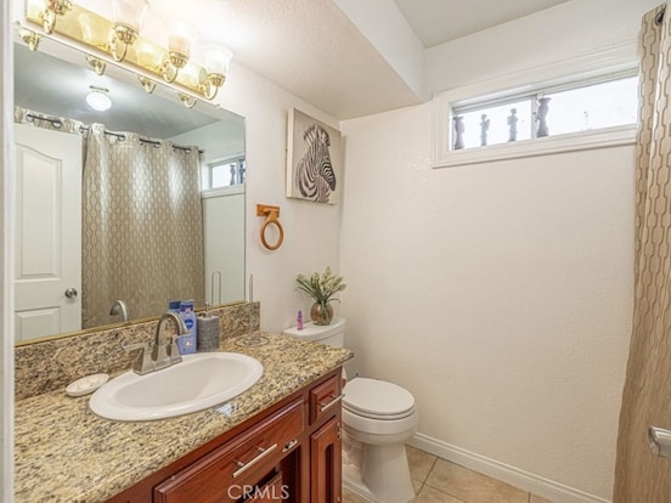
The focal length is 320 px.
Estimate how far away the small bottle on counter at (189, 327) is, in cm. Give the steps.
Edges: (189, 299), (187, 354)
True span ≈ 21.3 cm
Span in the image = √((189 - 187)² + (354 - 299)²) = 55 px
Distance from the camera = focal length × true span / span in the image = 320 × 21.3 / 55 = 123.9 cm
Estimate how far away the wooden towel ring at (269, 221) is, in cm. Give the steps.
Edges: (267, 204), (274, 251)
True span ≈ 24.9 cm
Span in the image = √((274 - 267)² + (251 - 204)²) = 48 px
Distance from the camera = focal length × true span / span in the image = 320 × 24.9 / 48 = 166.0 cm
